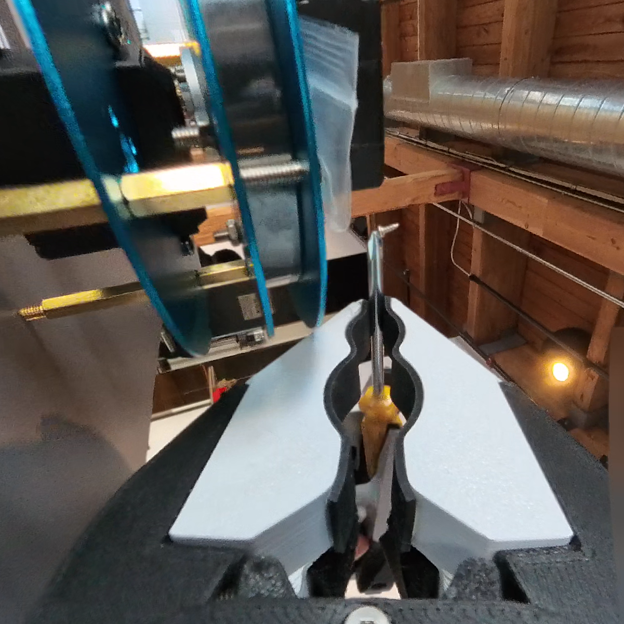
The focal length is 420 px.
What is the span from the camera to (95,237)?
11.1 cm

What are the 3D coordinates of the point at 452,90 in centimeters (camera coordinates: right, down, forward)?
(93.3, -140.2, 268.0)

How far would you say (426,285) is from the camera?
182.17 inches

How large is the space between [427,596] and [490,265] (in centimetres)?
337.7

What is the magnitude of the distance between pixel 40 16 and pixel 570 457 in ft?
0.319

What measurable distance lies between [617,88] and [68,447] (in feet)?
7.113

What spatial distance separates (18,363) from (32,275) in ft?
0.116

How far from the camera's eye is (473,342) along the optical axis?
3.384m

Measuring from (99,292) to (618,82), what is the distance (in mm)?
2200

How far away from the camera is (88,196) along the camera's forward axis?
0.068 m

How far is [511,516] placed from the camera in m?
0.060

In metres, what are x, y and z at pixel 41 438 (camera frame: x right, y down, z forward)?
(-0.070, 0.035, 0.124)

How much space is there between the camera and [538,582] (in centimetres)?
5.1

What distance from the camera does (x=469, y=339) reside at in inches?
134.81

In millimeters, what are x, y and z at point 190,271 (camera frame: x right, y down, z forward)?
(-27, -8, 105)

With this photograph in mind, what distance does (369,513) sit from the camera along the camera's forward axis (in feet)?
0.568

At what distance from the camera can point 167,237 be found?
90 mm
